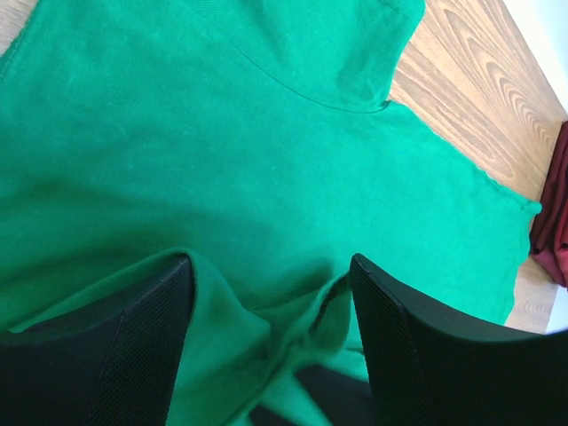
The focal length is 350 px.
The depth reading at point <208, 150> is 7 inches.
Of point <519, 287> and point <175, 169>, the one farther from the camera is point <519, 287>.
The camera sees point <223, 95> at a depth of 7 inches.
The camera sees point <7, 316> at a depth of 6 inches.
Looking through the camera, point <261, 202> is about 8 inches away.
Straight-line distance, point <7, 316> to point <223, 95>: 5 inches.
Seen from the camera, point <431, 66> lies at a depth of 11 inches.
